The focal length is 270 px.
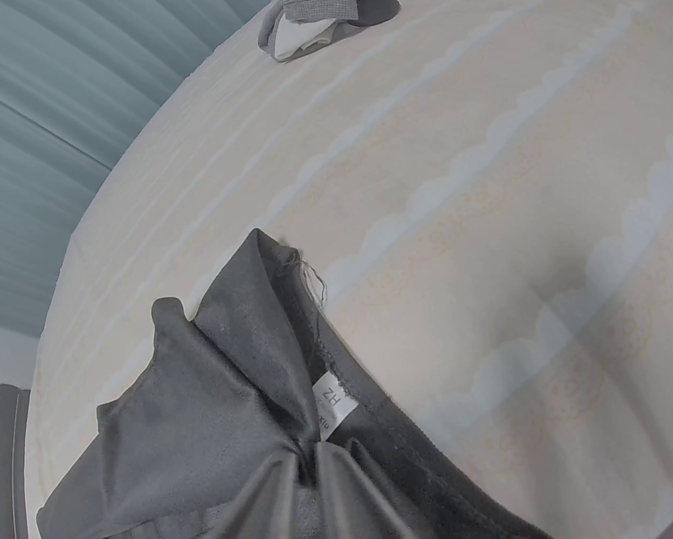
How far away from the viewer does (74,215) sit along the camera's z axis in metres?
1.147

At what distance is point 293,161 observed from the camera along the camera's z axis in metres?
0.193

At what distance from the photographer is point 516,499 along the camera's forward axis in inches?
2.40

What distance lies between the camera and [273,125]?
0.238 m

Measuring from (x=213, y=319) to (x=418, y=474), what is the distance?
12.4 centimetres

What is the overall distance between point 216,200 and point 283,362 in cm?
17.7

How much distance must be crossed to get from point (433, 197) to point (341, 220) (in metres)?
0.048

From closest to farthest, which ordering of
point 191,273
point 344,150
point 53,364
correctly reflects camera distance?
point 344,150 → point 191,273 → point 53,364

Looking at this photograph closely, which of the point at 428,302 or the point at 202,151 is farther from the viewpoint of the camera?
the point at 202,151

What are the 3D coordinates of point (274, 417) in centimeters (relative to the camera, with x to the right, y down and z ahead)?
(-2.4, 6.0, 10.0)

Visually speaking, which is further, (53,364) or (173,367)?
(53,364)

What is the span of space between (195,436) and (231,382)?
4.0 centimetres

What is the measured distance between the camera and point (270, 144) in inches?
8.77

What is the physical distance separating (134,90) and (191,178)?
1.276 metres

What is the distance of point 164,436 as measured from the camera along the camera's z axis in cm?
12.5

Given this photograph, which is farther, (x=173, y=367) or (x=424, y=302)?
(x=173, y=367)

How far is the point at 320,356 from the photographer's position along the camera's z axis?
4.48 inches

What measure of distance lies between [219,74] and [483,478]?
0.732 m

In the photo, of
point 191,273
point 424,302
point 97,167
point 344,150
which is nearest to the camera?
point 424,302

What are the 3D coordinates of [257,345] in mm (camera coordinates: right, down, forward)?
(-35, 34, 117)

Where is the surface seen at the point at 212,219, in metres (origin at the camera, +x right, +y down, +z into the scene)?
(-0.102, -0.043, 0.215)

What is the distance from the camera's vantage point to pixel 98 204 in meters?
0.735

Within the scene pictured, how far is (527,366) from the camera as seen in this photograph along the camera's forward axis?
0.080m
